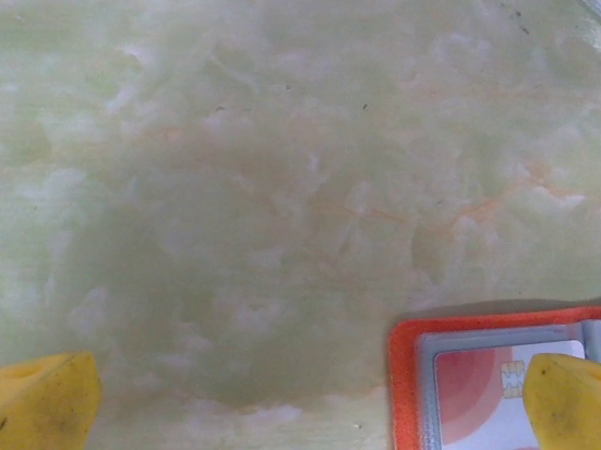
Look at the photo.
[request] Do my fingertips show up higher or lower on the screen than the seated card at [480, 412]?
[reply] The fingertips are higher in the picture.
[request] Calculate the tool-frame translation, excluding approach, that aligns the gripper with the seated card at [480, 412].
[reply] It's 0.055 meters right and 0.051 meters down in the gripper's frame.
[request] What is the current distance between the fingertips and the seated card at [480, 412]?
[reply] Close to 0.078 meters.
